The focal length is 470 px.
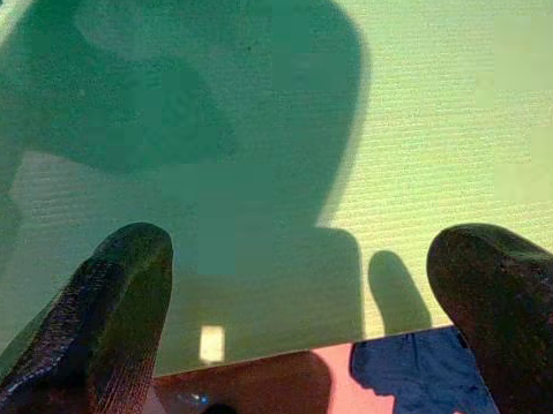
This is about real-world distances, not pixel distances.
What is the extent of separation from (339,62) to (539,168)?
96mm

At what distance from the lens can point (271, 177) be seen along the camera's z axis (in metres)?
0.173

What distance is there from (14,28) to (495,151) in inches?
7.94

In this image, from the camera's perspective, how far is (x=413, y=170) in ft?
0.608

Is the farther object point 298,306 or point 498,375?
point 298,306

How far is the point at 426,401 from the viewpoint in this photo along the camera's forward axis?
0.692 meters

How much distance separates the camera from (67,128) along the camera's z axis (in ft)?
0.554

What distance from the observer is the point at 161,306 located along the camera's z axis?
0.093 m

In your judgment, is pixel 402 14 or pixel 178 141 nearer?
pixel 178 141

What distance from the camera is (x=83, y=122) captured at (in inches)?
6.72

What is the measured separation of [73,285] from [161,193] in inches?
3.72

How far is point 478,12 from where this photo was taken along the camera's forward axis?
22.7 centimetres

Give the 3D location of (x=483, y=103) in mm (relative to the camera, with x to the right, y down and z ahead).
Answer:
(91, -46, 205)

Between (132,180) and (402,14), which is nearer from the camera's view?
(132,180)

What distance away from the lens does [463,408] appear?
694 mm

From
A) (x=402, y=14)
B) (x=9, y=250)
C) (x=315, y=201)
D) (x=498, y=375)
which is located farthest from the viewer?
(x=402, y=14)

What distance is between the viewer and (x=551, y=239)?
18.5 centimetres

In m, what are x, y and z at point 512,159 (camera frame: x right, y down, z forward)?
(0.099, -0.020, 0.196)

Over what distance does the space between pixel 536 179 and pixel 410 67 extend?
71 millimetres

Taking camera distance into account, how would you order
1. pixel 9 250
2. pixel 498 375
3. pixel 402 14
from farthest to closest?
pixel 402 14, pixel 9 250, pixel 498 375

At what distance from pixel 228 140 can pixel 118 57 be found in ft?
0.185

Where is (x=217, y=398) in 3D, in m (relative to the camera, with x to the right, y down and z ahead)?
(-0.084, 0.274, 0.654)

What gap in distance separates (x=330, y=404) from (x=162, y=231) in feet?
2.137
